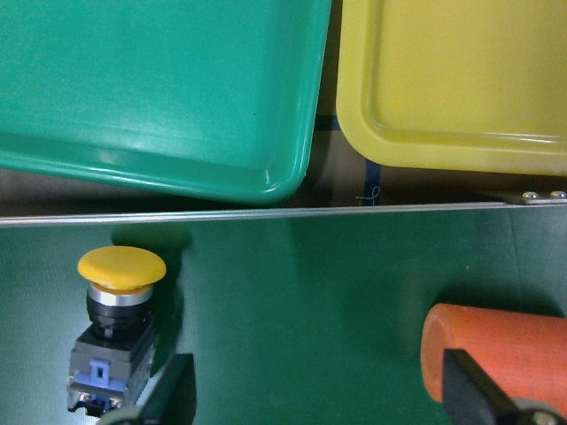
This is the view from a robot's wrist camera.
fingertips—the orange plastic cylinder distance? Around 10.3 centimeters to the orange plastic cylinder.
